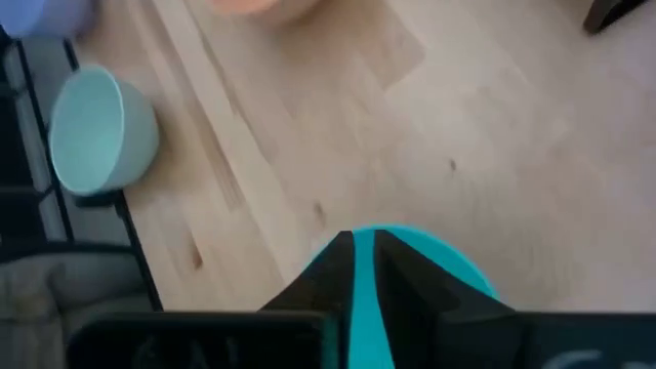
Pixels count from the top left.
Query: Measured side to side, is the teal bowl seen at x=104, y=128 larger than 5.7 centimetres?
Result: yes
